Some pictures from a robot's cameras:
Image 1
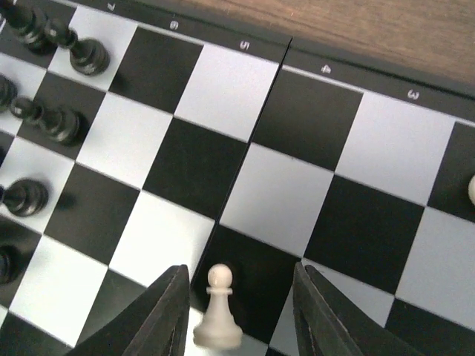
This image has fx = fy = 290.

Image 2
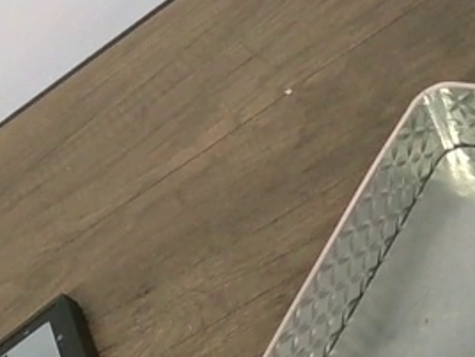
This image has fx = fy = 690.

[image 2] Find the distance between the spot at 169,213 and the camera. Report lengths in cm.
42.2

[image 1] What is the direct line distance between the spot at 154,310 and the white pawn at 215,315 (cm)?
3.1

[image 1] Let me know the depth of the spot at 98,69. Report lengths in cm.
11.9

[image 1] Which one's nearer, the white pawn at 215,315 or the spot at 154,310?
spot at 154,310

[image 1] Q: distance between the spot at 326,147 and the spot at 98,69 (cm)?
9.7

